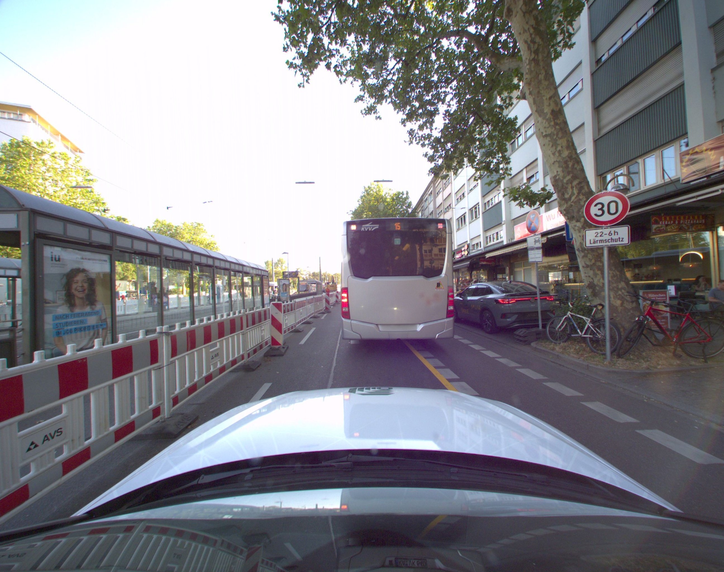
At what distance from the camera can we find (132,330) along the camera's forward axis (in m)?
2.63

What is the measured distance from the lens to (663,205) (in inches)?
287

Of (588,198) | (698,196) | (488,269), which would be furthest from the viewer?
(488,269)

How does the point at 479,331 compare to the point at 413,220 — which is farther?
the point at 479,331

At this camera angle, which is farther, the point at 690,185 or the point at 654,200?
the point at 654,200

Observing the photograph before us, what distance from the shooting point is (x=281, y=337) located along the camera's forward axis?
6494 millimetres

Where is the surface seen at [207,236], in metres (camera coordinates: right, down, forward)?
(-39.65, -11.76, 67.31)

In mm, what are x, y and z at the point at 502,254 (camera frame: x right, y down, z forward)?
(9302, -2063, 18684)

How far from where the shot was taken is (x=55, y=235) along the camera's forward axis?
13.9 ft

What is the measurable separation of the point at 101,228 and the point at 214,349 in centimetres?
348

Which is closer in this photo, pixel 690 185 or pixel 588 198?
pixel 588 198

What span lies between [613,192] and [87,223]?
9312mm

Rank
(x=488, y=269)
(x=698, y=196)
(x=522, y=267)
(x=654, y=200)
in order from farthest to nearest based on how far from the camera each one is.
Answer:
(x=488, y=269), (x=522, y=267), (x=654, y=200), (x=698, y=196)

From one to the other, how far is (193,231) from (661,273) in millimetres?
75241

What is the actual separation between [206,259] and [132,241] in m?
3.19

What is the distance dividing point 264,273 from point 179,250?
804cm

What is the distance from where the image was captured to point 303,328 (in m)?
10.1

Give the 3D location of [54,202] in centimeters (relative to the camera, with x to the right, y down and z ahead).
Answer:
(-549, -141, 475)

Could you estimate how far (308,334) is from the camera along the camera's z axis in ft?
28.8

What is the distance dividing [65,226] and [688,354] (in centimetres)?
1081

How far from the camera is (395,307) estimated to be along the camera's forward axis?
5.88 meters

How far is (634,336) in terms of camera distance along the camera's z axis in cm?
473

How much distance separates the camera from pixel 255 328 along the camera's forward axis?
5.79 metres
